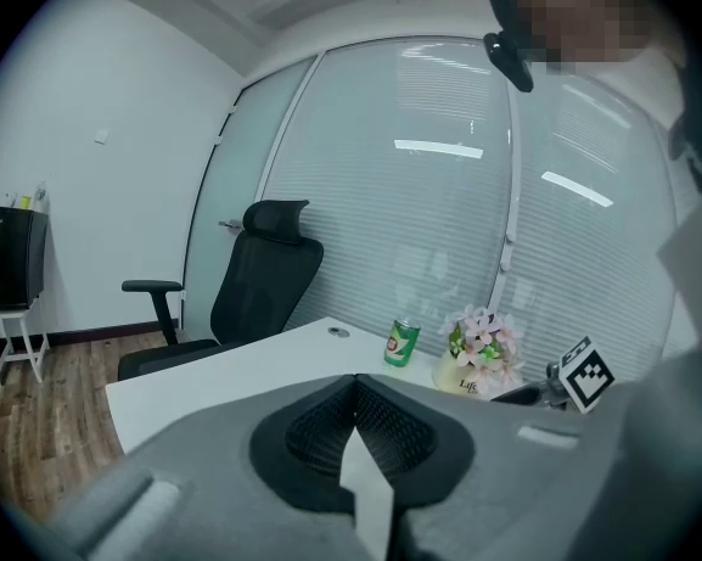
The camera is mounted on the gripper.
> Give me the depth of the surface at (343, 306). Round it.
Maybe 0.71 m.
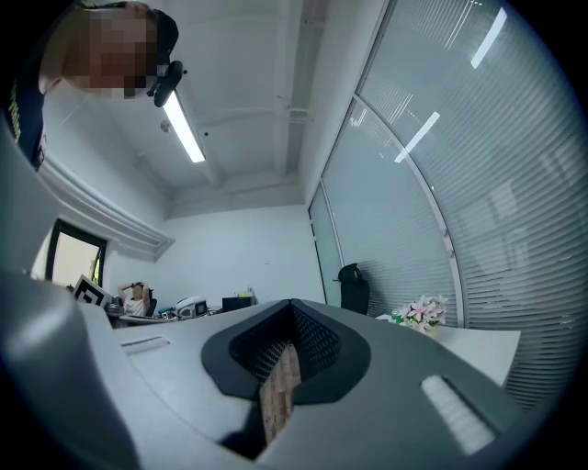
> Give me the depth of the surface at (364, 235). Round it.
Maybe 1.10 m.
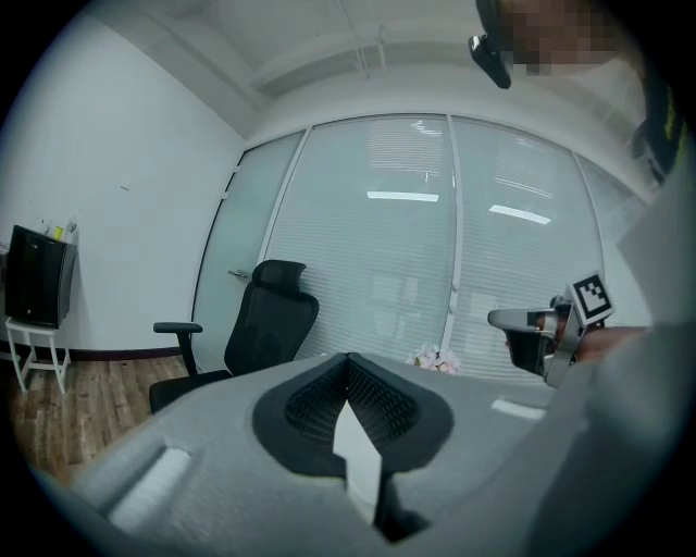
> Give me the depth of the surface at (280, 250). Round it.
Maybe 0.99 m.
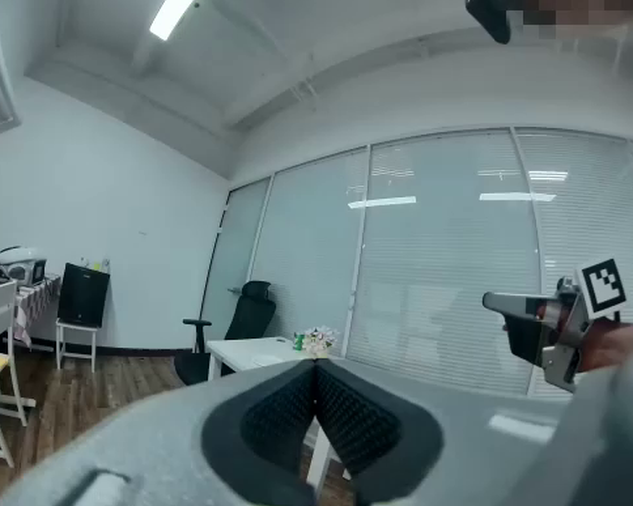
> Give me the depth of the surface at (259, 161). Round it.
Maybe 2.40 m.
